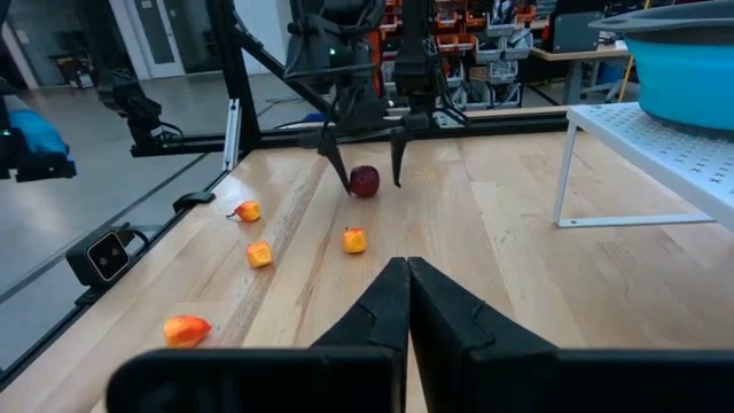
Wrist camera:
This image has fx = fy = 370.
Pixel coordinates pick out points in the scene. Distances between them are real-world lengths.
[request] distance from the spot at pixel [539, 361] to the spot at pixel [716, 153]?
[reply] 0.310 m
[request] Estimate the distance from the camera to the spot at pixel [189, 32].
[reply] 5.152 m
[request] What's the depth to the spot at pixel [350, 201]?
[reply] 0.539 m
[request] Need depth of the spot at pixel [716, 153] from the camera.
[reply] 0.249 m
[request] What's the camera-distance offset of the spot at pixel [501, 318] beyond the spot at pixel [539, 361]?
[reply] 0.030 m
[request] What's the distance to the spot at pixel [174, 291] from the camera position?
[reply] 0.389 m
